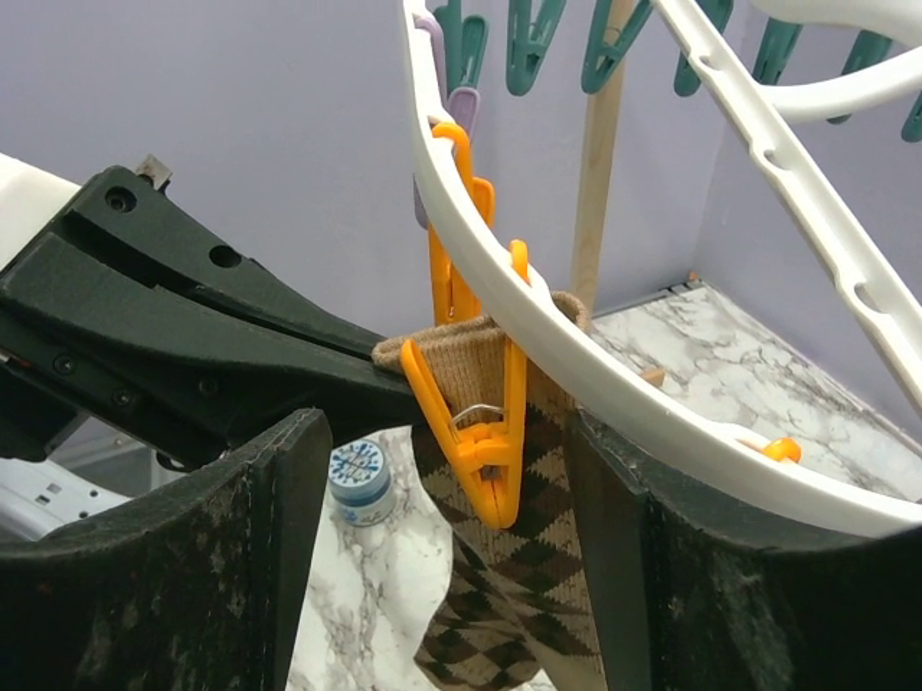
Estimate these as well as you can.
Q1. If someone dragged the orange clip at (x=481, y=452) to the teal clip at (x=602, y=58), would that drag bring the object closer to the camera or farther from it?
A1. farther

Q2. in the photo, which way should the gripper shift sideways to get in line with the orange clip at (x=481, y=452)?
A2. right

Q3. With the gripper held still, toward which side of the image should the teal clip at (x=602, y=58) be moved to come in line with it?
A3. left

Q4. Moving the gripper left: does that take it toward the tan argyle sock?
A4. Nope.

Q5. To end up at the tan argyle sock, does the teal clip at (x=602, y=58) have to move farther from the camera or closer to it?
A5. closer

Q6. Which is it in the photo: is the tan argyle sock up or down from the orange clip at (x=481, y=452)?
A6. down

